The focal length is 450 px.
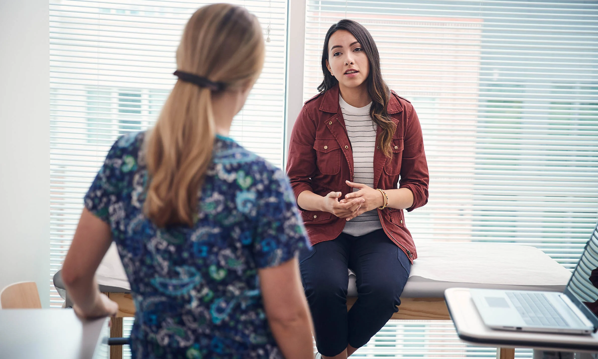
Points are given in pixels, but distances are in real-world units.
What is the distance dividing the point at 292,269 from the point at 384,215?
3.99ft

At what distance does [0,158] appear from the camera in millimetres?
2273

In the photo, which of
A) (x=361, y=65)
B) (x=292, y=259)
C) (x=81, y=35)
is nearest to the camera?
(x=292, y=259)

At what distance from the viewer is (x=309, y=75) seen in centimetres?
256

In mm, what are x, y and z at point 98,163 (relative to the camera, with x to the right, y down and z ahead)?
(-1138, -91, 2553)

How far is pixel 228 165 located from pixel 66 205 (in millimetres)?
2079

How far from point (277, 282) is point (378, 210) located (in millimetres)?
1199

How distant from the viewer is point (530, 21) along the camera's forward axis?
8.55 ft

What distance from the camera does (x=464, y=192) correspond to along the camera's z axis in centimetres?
266

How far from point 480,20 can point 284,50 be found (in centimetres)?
113

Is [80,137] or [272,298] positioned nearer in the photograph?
[272,298]

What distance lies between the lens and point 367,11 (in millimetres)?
2525

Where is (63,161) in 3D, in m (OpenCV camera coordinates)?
(-1.32, -0.10, 2.53)

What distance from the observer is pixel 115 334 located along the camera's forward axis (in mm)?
2148

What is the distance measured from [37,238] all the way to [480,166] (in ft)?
8.36

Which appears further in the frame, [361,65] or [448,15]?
[448,15]

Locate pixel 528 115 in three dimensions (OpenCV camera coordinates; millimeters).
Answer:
(1356, -378, 2654)

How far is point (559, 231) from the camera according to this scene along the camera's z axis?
273cm

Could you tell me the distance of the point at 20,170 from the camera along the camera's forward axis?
2359 mm

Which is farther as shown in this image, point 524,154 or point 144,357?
point 524,154

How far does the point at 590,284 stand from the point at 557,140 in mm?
1706

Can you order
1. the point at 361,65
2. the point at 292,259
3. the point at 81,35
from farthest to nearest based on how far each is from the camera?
the point at 81,35 > the point at 361,65 > the point at 292,259

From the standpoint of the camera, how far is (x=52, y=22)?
244 cm
